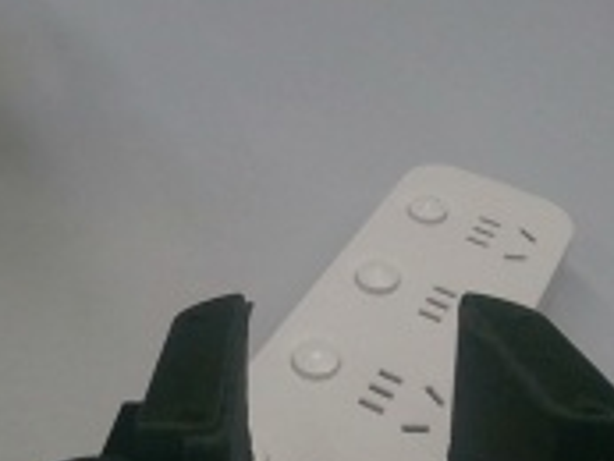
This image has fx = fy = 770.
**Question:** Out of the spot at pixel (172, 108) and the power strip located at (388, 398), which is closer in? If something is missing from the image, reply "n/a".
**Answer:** power strip located at (388, 398)

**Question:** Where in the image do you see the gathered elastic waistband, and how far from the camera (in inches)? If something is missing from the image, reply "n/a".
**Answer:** n/a

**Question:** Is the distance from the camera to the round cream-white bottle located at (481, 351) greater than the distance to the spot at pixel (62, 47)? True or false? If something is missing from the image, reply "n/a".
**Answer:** n/a

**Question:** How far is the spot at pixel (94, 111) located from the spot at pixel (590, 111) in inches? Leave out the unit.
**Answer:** 10.0

